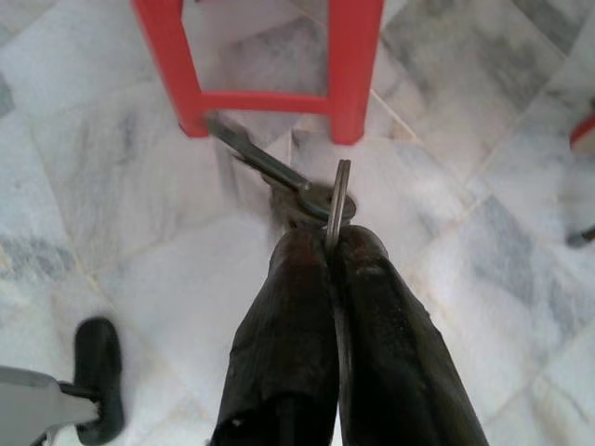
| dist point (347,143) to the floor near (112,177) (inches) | 17.2 |
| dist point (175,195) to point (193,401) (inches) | 14.0 |
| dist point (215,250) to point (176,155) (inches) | 7.6 |
